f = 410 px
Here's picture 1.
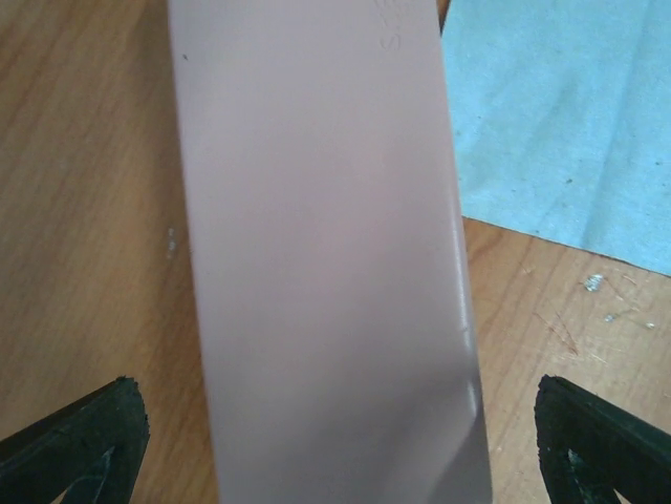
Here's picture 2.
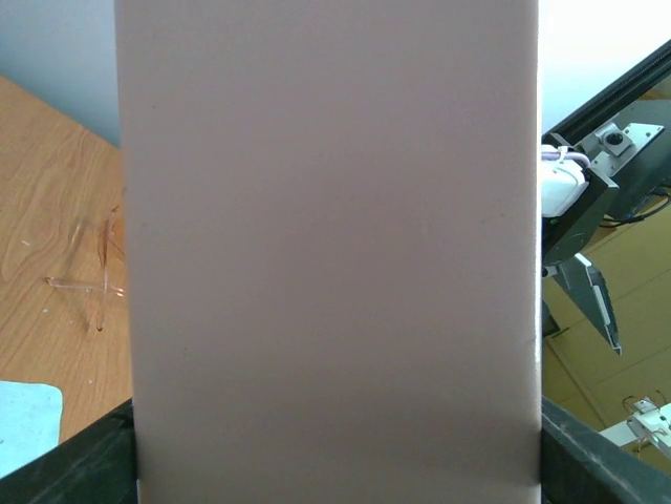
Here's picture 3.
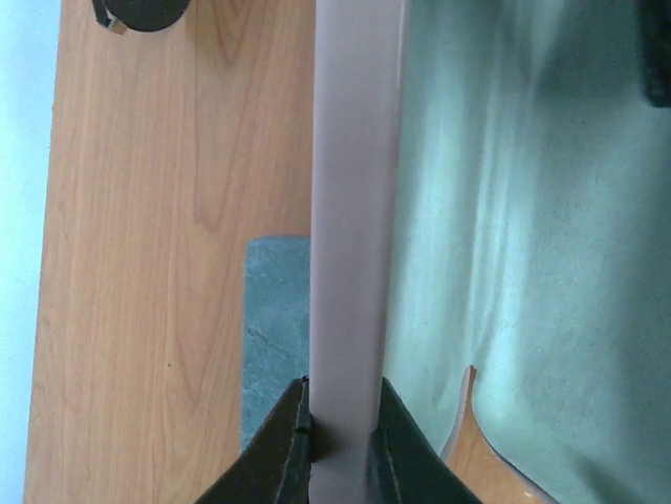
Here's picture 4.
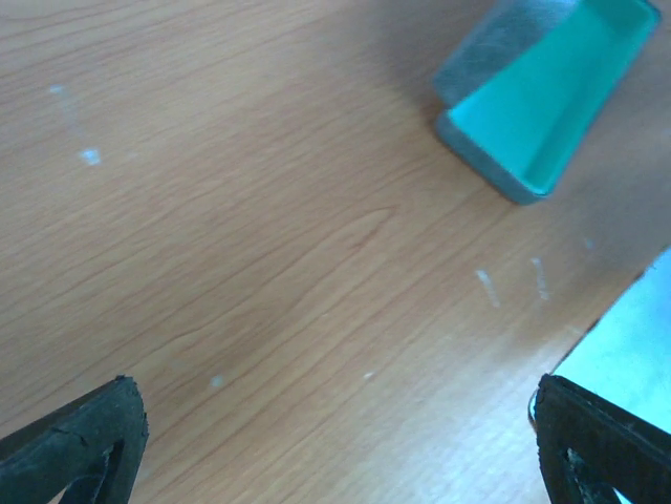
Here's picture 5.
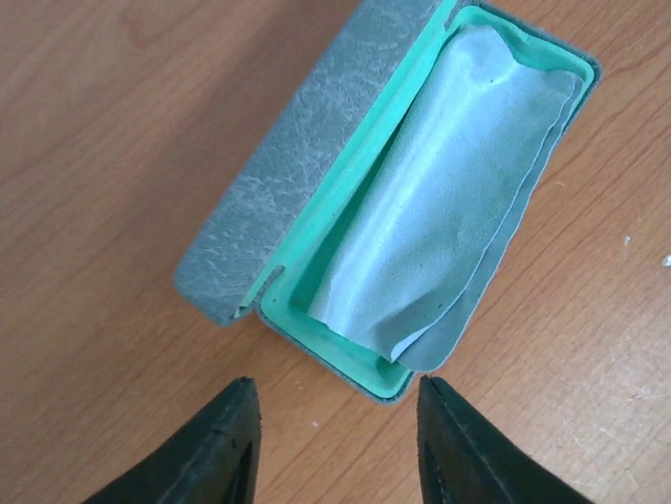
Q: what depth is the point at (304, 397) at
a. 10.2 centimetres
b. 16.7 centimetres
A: b
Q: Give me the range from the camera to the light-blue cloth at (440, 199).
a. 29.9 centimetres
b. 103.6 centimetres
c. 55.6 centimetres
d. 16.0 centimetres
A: d
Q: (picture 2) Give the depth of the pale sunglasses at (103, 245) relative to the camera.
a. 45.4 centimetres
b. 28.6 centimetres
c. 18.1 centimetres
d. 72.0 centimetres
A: a
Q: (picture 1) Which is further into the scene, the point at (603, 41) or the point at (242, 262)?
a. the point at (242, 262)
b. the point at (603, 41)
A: b
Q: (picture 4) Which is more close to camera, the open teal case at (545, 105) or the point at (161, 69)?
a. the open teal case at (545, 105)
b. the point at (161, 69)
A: b
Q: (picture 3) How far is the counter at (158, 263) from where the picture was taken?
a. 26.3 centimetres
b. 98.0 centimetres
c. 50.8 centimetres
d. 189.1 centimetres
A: a
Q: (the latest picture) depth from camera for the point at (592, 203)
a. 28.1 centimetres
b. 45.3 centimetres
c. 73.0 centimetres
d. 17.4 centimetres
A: d
